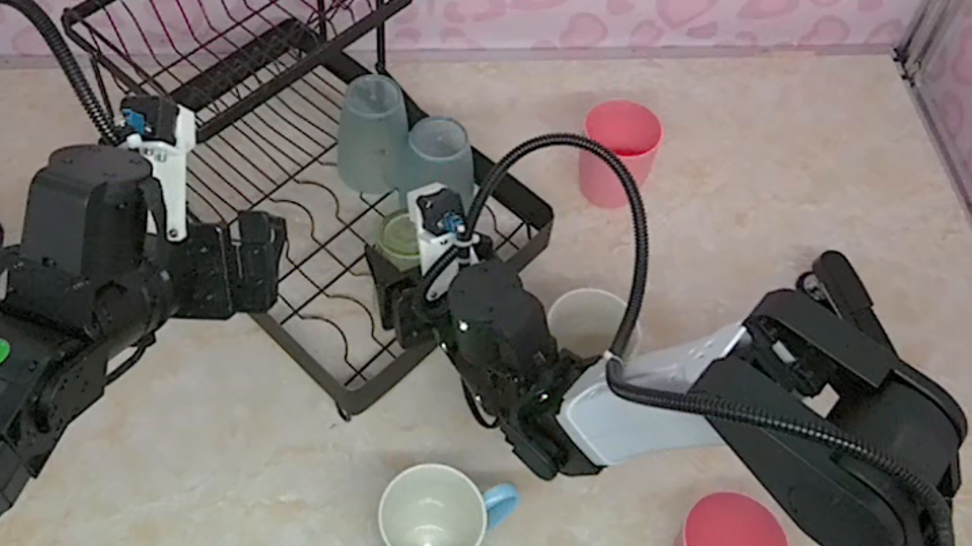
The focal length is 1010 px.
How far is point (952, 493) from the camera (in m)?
0.552
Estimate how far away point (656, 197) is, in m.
1.098
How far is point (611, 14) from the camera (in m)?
1.229
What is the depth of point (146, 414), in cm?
94.5
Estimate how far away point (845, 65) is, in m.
1.227
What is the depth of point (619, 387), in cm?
67.2
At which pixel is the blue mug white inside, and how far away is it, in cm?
(434, 518), 87.6 cm
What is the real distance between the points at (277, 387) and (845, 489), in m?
0.562
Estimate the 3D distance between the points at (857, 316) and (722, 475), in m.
0.201
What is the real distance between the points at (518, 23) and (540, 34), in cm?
3.4
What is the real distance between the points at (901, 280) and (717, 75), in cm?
31.5
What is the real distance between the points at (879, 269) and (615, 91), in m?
0.342
